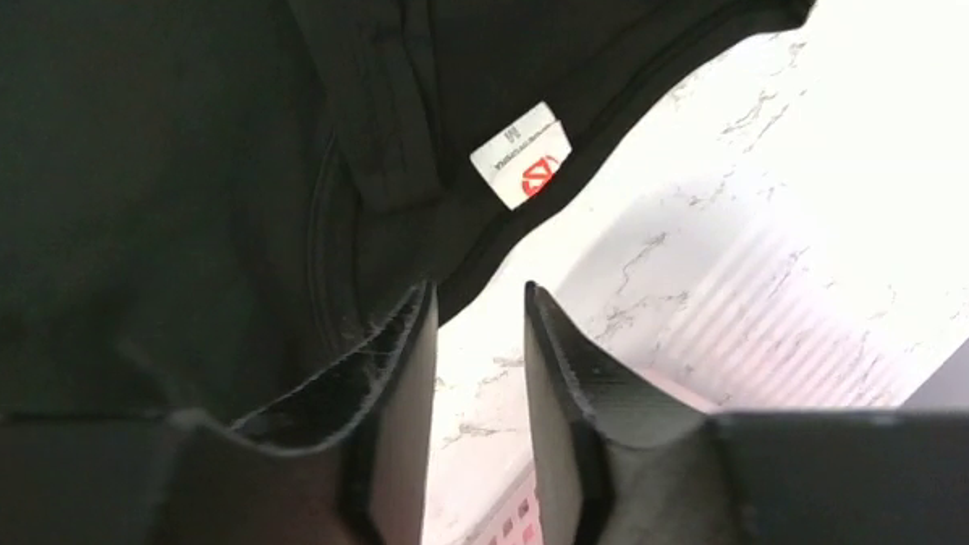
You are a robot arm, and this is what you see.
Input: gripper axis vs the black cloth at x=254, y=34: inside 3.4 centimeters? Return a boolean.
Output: False
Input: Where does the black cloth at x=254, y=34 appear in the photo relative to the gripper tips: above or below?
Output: Above
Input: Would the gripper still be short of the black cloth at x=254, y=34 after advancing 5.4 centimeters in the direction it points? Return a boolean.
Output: True
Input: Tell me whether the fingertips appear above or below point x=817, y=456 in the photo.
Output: Above
